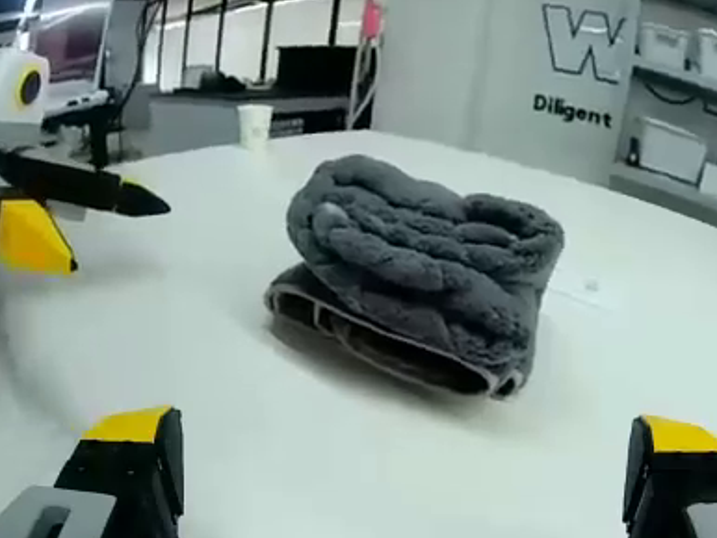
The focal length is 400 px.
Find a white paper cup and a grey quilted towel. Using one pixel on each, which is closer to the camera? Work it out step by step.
White paper cup: at (253, 115), depth ≈ 69.9 cm
Grey quilted towel: at (422, 277), depth ≈ 18.2 cm
Compare the depths: 18.2 < 69.9
Answer: grey quilted towel
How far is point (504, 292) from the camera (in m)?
0.182
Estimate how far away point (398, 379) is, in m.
0.211
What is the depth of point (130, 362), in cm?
18.2
